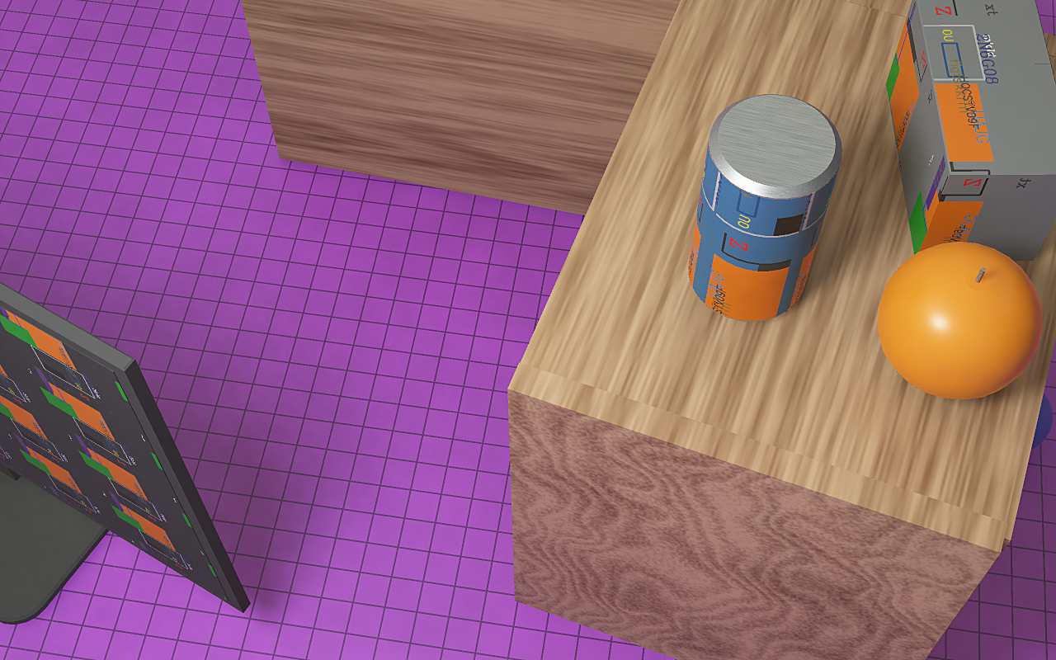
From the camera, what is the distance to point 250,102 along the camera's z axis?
129.7cm

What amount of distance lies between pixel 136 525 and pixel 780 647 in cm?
42.5

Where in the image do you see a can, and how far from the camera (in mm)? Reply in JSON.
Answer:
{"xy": [761, 205], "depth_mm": 705}

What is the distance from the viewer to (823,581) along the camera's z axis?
0.832 m

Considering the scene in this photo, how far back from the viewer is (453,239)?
121.8cm

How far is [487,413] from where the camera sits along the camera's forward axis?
113.1 centimetres

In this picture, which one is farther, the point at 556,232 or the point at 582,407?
the point at 556,232

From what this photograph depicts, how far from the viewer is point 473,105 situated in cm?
113.7

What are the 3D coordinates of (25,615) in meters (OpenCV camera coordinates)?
(-0.362, 0.206, 1.037)

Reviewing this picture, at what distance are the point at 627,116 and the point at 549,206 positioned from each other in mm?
147

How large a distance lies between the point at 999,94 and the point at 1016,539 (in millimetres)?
424

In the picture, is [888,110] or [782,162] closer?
[782,162]

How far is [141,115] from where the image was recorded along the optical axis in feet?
4.233

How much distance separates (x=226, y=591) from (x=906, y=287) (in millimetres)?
480

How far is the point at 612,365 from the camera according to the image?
0.787m

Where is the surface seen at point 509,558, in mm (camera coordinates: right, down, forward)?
(-14, 170, 1068)

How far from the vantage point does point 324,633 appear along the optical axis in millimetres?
1039

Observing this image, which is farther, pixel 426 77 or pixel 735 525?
pixel 426 77
